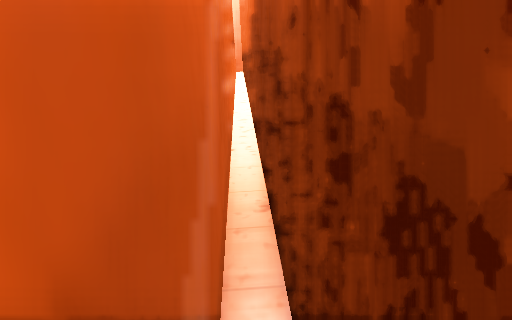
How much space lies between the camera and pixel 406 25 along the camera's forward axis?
78mm

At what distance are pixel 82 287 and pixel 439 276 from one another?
0.080 meters

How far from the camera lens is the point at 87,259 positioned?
0.073 metres

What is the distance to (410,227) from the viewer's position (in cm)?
8.2

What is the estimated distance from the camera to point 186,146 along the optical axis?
0.206 m

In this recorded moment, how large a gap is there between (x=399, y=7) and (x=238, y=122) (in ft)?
3.876

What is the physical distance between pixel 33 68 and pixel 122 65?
0.151ft

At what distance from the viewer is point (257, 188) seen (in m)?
0.668

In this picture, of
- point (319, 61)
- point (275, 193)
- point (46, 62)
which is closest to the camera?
point (46, 62)

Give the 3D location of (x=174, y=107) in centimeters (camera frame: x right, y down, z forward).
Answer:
(-4.6, -3.0, 17.6)

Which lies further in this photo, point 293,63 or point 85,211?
point 293,63

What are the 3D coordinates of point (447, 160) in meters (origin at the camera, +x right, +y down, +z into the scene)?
(0.040, 0.000, 0.065)

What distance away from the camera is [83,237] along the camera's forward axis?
0.234 ft

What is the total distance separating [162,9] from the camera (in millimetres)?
161

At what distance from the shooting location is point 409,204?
8.2 cm

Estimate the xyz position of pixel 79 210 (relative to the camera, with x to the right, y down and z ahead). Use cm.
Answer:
(-4.0, 1.1, 7.0)

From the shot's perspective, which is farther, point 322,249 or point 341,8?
point 322,249

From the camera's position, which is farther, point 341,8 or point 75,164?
point 341,8

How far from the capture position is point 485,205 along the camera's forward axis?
0.056 meters

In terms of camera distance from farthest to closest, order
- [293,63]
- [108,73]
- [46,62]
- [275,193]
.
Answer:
[275,193], [293,63], [108,73], [46,62]

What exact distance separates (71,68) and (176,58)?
127 mm

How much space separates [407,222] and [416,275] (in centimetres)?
1.3

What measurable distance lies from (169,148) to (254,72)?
76.6 cm
